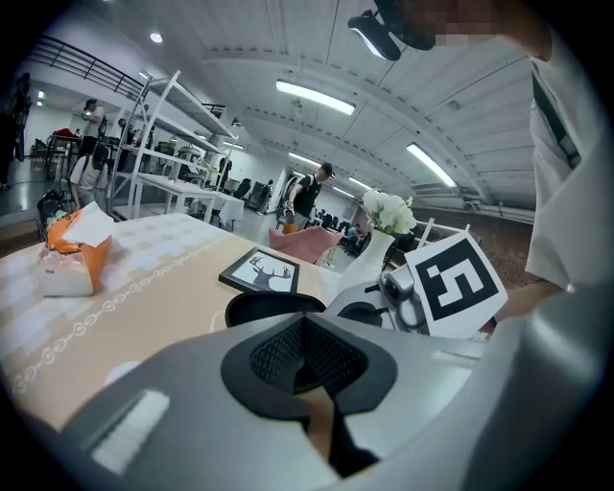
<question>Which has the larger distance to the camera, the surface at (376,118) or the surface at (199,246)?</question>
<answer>Out of the surface at (376,118) and the surface at (199,246), the one further from the camera is the surface at (376,118).</answer>
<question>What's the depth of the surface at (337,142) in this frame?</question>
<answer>The surface at (337,142) appears at a camera distance of 3.19 m.</answer>
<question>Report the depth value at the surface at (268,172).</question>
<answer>Along the camera's viewing axis, the surface at (268,172) is 4.82 m out.</answer>
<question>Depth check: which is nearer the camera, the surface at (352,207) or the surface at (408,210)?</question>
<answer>Between the surface at (408,210) and the surface at (352,207), the nearer to the camera turns out to be the surface at (408,210).</answer>
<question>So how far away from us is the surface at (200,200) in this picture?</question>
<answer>Along the camera's viewing axis, the surface at (200,200) is 2.17 m out.</answer>
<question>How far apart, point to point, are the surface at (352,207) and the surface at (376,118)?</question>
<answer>The vector from the surface at (352,207) to the surface at (376,118) has a length of 3.14 m.</answer>
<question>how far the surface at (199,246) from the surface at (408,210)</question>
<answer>As the crow flies, the surface at (199,246) to the surface at (408,210) is 0.51 m.</answer>
